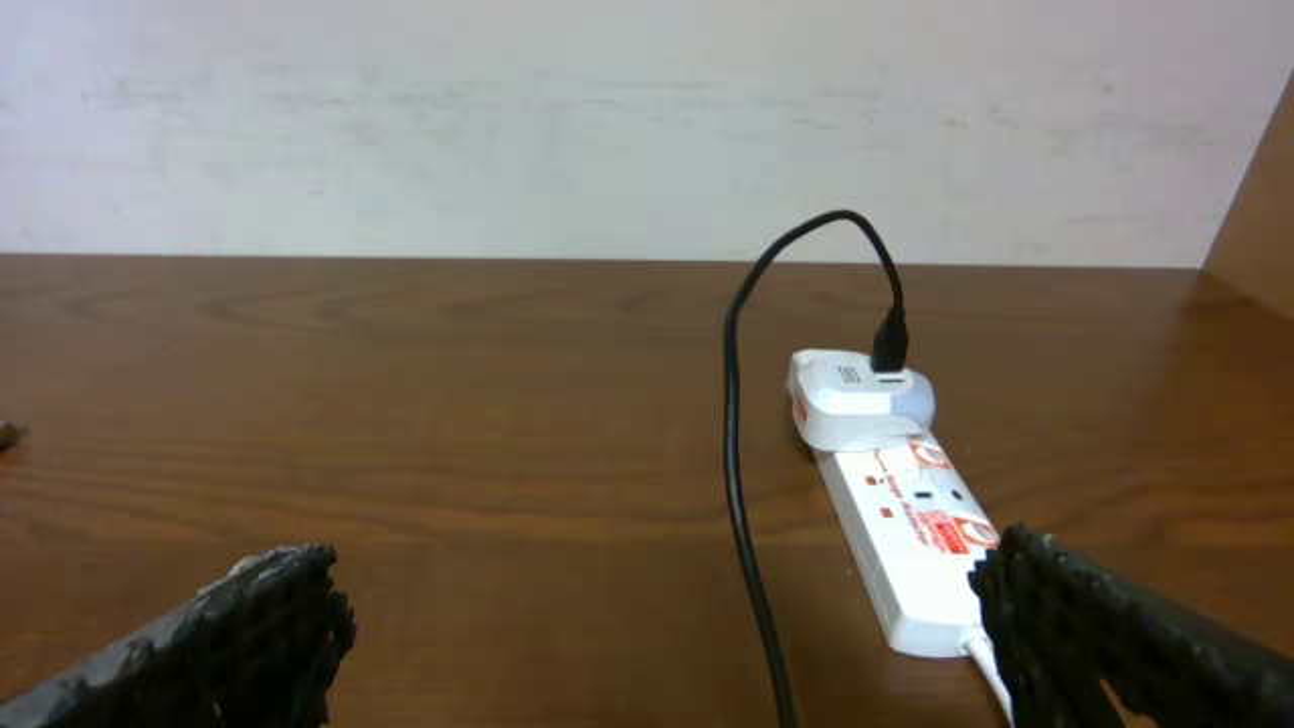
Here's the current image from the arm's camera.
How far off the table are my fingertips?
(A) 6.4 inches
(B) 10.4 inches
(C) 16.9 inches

(A) 6.4 inches

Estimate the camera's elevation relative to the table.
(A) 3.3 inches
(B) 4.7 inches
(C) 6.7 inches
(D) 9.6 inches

(D) 9.6 inches

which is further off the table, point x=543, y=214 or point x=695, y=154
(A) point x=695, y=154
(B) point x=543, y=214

(A) point x=695, y=154

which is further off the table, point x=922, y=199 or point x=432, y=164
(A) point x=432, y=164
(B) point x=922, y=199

(A) point x=432, y=164

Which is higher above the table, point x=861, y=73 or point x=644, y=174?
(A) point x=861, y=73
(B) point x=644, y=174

(A) point x=861, y=73

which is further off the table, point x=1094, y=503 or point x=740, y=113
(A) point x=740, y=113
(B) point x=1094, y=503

(A) point x=740, y=113

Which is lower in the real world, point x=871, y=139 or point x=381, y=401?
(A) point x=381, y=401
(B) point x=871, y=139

(A) point x=381, y=401

